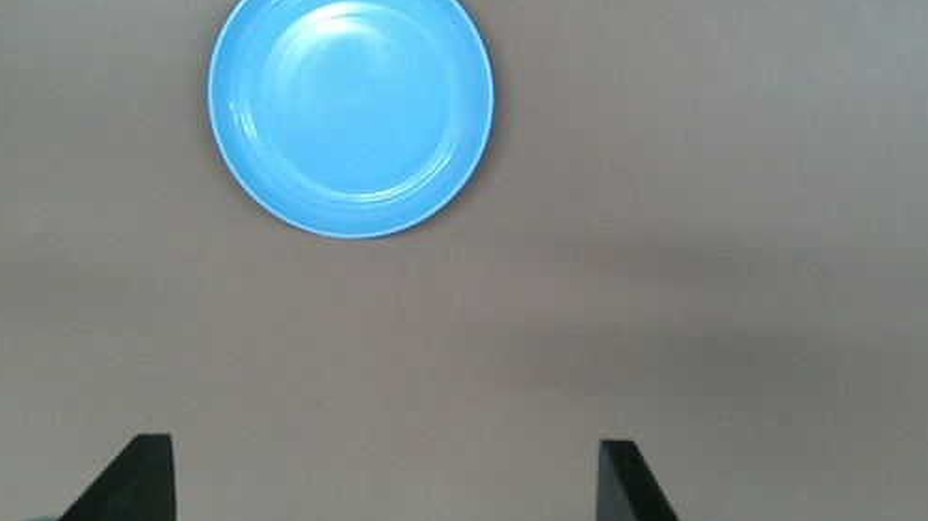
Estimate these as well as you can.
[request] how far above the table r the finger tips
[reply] ~0.380m.
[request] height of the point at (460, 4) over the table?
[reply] ~0.000m.
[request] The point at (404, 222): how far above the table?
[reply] ~0.019m.
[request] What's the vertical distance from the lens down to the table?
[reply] ~0.530m.
